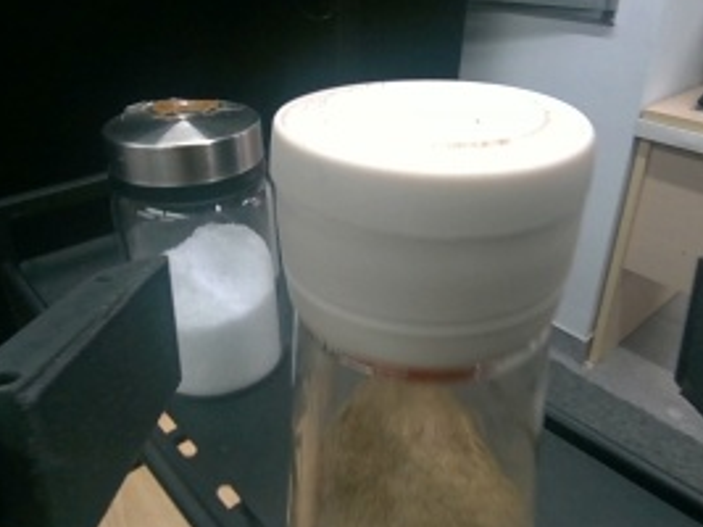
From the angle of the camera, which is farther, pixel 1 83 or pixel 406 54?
pixel 406 54

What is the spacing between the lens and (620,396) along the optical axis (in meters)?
1.509

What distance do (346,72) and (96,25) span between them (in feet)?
1.819

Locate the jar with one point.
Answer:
(430, 309)

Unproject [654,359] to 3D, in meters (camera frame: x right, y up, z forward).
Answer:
(0.890, -0.283, 1.649)

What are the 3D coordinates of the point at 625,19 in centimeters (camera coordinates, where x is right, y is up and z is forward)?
(60.3, 53.5, 120.9)

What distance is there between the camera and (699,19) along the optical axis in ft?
4.155

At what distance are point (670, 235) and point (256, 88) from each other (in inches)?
41.53

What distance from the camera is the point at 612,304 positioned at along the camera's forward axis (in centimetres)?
152.7

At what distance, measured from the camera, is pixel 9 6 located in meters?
1.020

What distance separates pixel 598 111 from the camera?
1318 millimetres

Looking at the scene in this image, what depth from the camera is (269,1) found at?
1.332 meters

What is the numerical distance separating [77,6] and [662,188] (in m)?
1.301

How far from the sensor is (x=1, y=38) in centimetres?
103.1

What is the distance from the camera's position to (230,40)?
4.289 ft

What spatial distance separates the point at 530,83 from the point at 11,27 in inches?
44.78

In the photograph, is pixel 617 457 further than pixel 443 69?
No

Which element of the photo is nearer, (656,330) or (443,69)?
(443,69)
